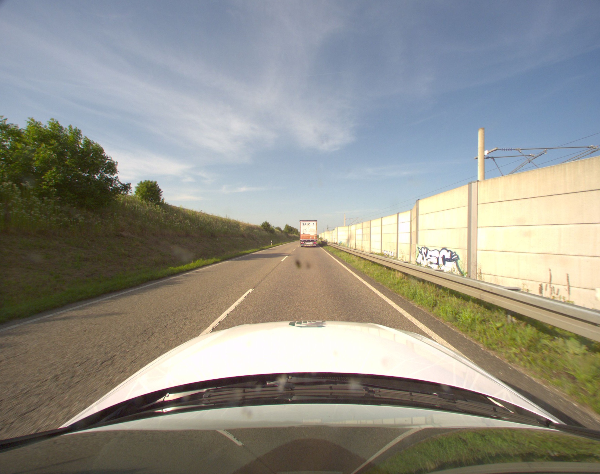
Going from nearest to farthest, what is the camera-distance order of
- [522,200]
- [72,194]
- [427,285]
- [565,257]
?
[427,285] → [565,257] → [522,200] → [72,194]

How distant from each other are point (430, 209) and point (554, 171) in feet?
20.0

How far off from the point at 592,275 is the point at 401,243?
50.0 feet

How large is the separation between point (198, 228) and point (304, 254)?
12027mm

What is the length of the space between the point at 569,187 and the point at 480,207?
105 inches

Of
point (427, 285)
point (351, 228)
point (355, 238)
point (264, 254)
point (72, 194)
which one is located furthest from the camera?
point (351, 228)

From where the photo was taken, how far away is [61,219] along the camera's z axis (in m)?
10.8

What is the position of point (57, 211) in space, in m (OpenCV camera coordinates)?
(-11.68, -1.13, 10.63)

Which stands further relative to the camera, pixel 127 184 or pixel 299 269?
pixel 127 184

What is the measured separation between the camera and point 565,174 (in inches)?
293

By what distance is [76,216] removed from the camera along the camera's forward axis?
11.7 m

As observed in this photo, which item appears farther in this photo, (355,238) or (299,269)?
(355,238)

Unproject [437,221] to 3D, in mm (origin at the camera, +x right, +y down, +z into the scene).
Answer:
(7642, -825, 12873)

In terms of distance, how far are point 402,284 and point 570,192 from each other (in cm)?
650

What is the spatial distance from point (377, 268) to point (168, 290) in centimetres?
796

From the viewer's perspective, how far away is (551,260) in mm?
7748

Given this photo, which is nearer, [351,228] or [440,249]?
[440,249]

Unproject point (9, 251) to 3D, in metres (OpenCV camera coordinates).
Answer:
(-10.17, 0.53, 7.73)

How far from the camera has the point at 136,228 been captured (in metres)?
14.6

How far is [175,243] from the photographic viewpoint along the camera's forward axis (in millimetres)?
17466

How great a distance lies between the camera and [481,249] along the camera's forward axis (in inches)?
383

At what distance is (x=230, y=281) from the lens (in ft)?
26.2

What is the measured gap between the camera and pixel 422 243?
47.9ft
